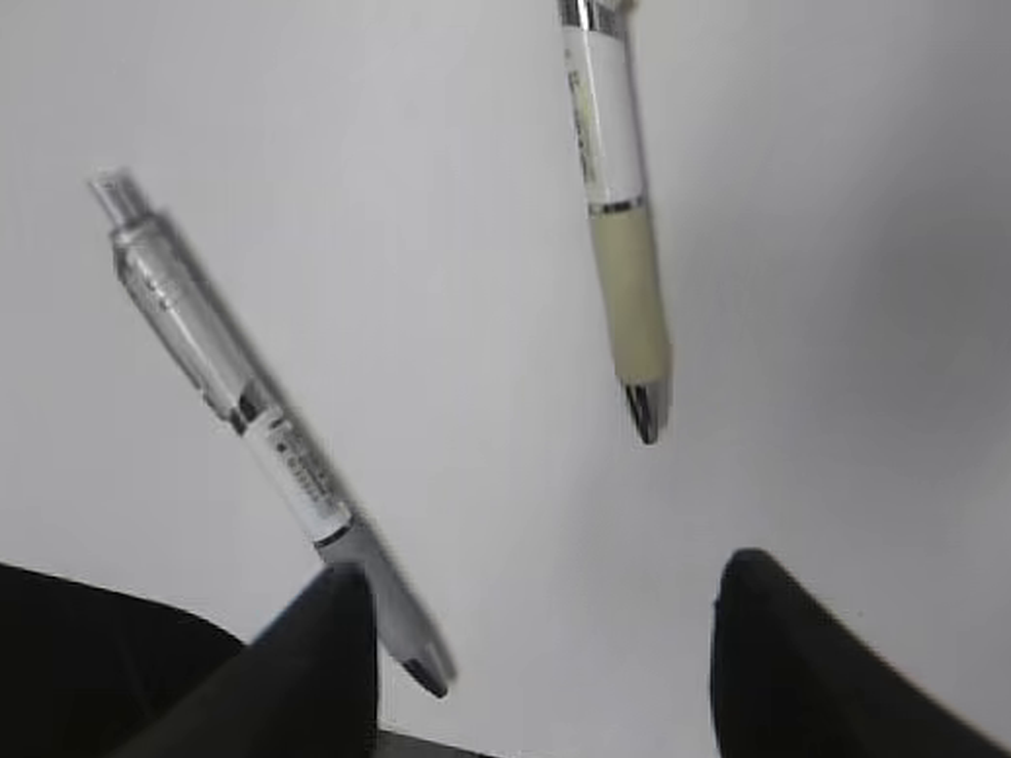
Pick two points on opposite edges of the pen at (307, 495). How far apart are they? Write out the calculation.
Actual size ≈ 14.7 cm
Opposite edges: (94, 178), (441, 695)
Apparent size = sqrt((441 - 94)^2 + (695 - 178)^2) = 623 px
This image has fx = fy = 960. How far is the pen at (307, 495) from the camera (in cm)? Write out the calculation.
Distance = focal length * actual size / apparent size = 960 * 14.7 / 623 = 22.7 cm
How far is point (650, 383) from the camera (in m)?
0.21
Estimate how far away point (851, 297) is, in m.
0.20
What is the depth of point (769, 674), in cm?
9.7
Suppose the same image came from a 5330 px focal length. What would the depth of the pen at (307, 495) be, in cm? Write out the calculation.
Distance = focal length * actual size / apparent size = 5330 * 14.7 / 623 = 125.8 cm
